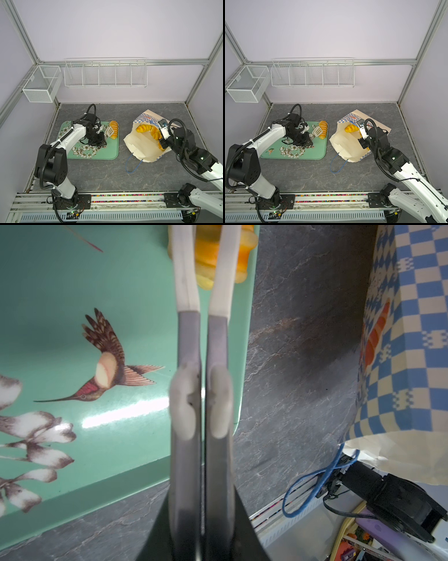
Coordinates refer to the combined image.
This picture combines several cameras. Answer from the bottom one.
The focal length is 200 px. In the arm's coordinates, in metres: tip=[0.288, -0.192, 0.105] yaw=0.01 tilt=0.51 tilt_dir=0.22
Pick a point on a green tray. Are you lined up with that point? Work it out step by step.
Green tray: pixel (6, 303)
Where the gripper would land: (145, 415)
Gap right in the image ≈ -0.068 m
Gap up in the image ≈ 0.082 m
Image right, in the arm's axes = (cos(yaw), sin(yaw)) = (cos(0.01), sin(0.01)) = (1.000, 0.010)
Image up, in the arm's axes = (-sin(yaw), cos(yaw)) = (-0.010, 1.000)
Move = gap right × image right + gap up × image up = -0.068 × (1.000, 0.010) + 0.082 × (-0.010, 1.000) = (-0.069, 0.081) m
Target = tip + move = (0.288, -0.192) + (-0.069, 0.081) = (0.219, -0.111) m
Length of the move = √((-0.069)² + 0.081²) = 0.106 m
Lined up (within 0.02 m)? 0.106 ≥ 0.02, so no
